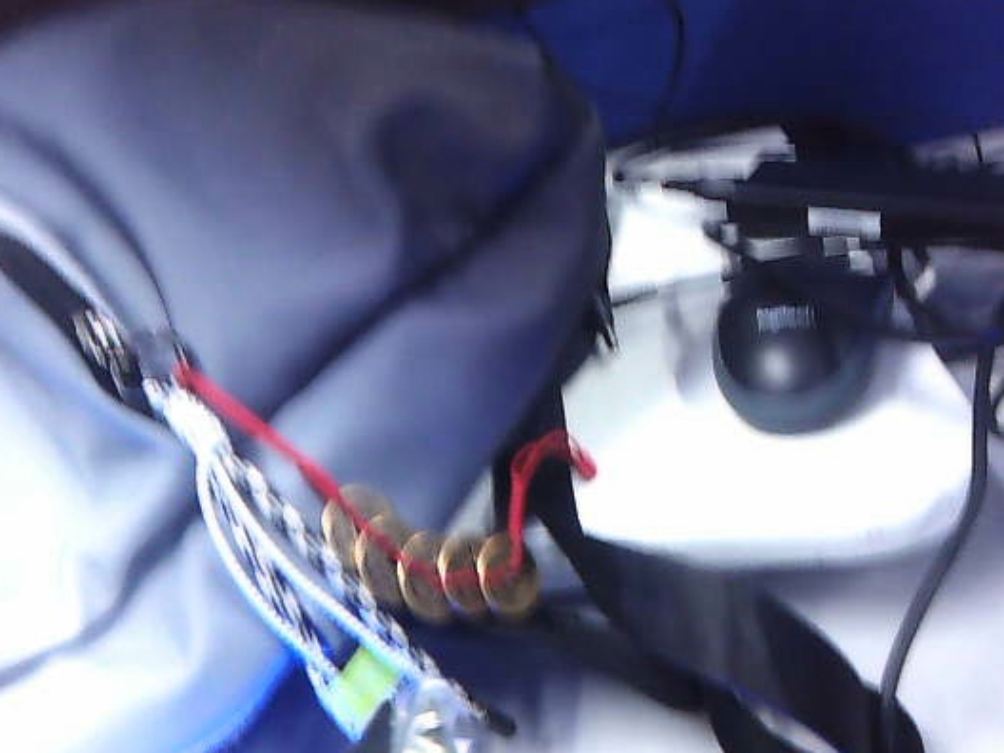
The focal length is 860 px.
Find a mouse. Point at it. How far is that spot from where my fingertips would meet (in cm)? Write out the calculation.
Where the fingertips would meet: pixel (405, 708), depth ≈ 9.6 cm
Mouse: pixel (790, 364), depth ≈ 29.7 cm
Ahead = object depth - fingertip depth = 29.7 - 9.6 = 20.1 cm
Right of the fingertips ≈ 11.3 cm
Down from the fingertips ≈ -4.0 cm
Distance = √(ahead² + right² + down²) = √(20.1² + 11.3² + (-4.0)²) = 23.4 cm
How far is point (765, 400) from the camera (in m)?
0.299
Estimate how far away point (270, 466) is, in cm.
24.9
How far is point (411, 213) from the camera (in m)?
0.288
